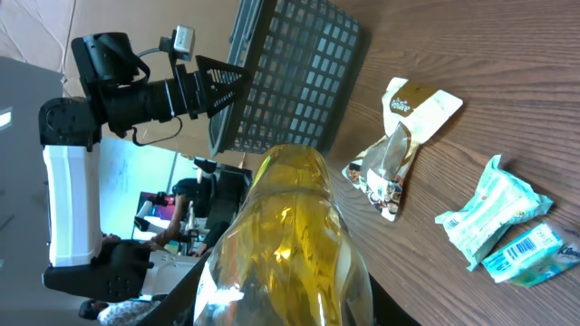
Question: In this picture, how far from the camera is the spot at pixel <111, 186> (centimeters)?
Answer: About 433 cm

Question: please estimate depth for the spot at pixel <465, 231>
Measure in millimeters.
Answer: About 349 mm

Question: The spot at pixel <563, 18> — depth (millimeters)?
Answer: About 334 mm

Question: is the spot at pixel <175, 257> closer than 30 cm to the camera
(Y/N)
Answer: N

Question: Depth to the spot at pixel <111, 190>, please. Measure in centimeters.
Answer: About 435 cm

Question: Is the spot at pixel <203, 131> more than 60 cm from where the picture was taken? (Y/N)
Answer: Y

